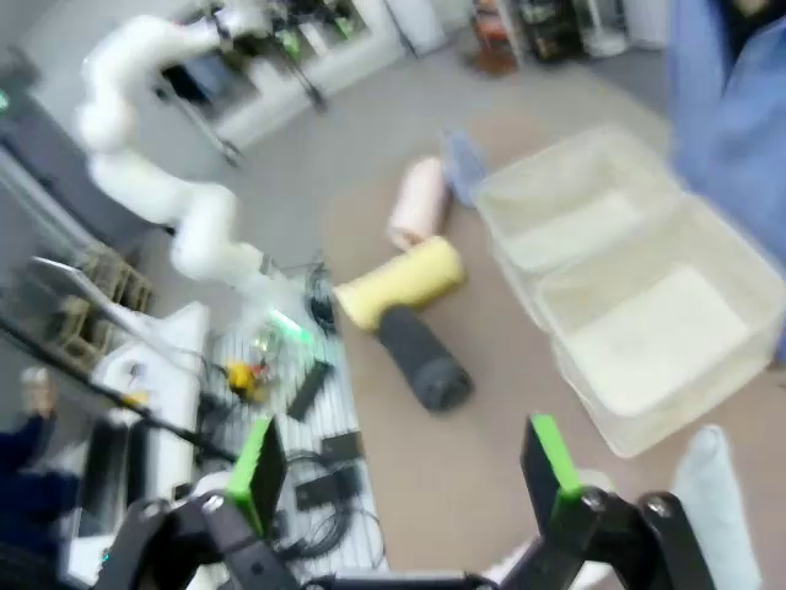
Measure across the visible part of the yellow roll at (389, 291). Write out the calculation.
Real size: about 22.1 cm
Edge pixels: (347, 314), (458, 254)
Apparent size = sqrt((458 - 347)^2 + (314 - 254)^2) = 126 px
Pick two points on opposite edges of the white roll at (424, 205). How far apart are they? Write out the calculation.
Real size: about 9.5 cm
Edge pixels: (400, 197), (444, 212)
Apparent size = sqrt((444 - 400)^2 + (212 - 197)^2) = 46 px
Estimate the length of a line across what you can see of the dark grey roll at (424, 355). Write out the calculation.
Real size: about 7.3 cm
Edge pixels: (403, 374), (440, 342)
Apparent size = sqrt((440 - 403)^2 + (374 - 342)^2) = 49 px
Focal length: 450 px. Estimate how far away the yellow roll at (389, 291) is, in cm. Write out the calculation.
Distance from the camera = focal length * real size / apparent size = 450 * 22.1 / 126 = 78.9 cm
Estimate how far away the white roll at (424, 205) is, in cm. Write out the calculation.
Distance from the camera = focal length * real size / apparent size = 450 * 9.5 / 46 = 92.9 cm
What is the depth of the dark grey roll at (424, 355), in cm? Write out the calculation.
Distance from the camera = focal length * real size / apparent size = 450 * 7.3 / 49 = 67.0 cm
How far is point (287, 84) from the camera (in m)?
4.102
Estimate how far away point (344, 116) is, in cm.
365.1
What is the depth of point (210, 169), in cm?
443.4
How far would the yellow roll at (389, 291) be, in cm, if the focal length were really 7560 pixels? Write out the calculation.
Distance from the camera = focal length * real size / apparent size = 7560 * 22.1 / 126 = 1326.0 cm
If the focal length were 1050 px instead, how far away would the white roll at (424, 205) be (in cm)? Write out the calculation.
Distance from the camera = focal length * real size / apparent size = 1050 * 9.5 / 46 = 216.8 cm
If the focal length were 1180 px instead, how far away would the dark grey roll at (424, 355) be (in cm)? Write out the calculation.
Distance from the camera = focal length * real size / apparent size = 1180 * 7.3 / 49 = 175.8 cm
